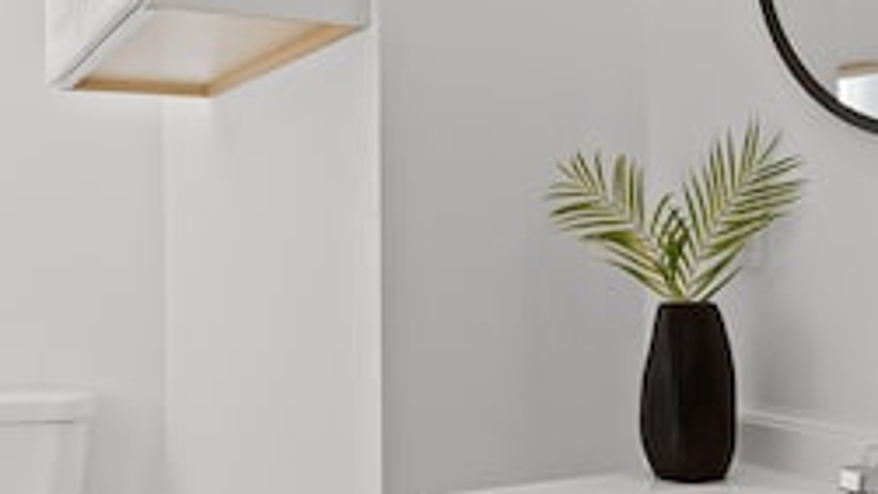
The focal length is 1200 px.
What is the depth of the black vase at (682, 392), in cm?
146.8
